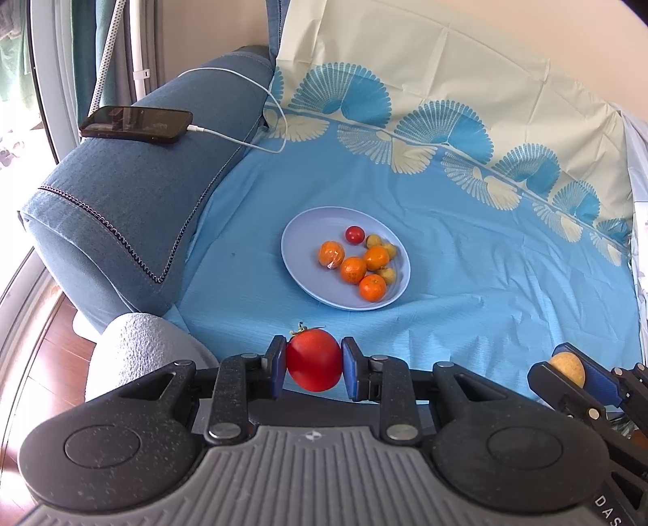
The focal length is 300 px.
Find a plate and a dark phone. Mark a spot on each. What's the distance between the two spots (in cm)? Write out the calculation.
Plate: at (314, 227), depth ≈ 47.1 cm
Dark phone: at (131, 123), depth ≈ 31.0 cm
Offset in the image plane ≈ 27.3 cm
Depth offset = 47.1 − 31.0 = 16.1 cm
Straight-line distance = √(offset in the image plane² + depth offset²) = √(27.3² + 16.1²) = 31.7 cm
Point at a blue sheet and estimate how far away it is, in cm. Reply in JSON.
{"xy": [498, 289], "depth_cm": 46.5}
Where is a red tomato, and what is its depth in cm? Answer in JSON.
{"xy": [314, 355], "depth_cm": 13.3}
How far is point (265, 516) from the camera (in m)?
0.038
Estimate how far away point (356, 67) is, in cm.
61.4
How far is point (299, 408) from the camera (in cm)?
31.3
